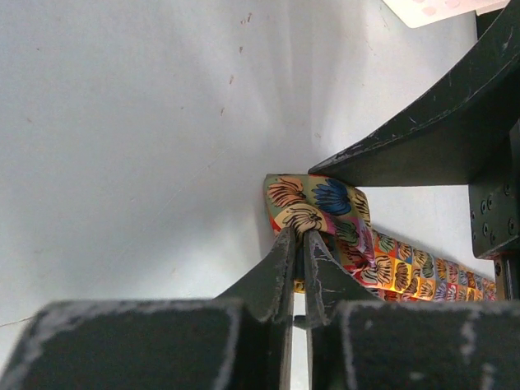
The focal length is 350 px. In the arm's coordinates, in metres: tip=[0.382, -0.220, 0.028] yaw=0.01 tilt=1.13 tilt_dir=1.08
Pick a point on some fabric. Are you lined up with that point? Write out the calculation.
Fabric: pixel (313, 202)
Spot straight below the gripper: (299, 235)
Error right in the image: about 0.013 m
Error up in the image: about 0.014 m
Image right, in the arm's axes = (cos(yaw), sin(yaw)) = (cos(0.01), sin(0.01)) = (1.000, 0.010)
Image up, in the arm's axes = (-sin(yaw), cos(yaw)) = (-0.010, 1.000)
Move = error right * image right + error up * image up = 0.013 * (1.000, 0.010) + 0.014 * (-0.010, 1.000) = (0.013, 0.014) m
Target = tip + move = (0.382, -0.220) + (0.013, 0.014) = (0.395, -0.206) m
Distance to move = sqrt(0.013^2 + 0.014^2) = 0.019 m
Lined up (within 0.02 m)? 0.019 < 0.02, so yes
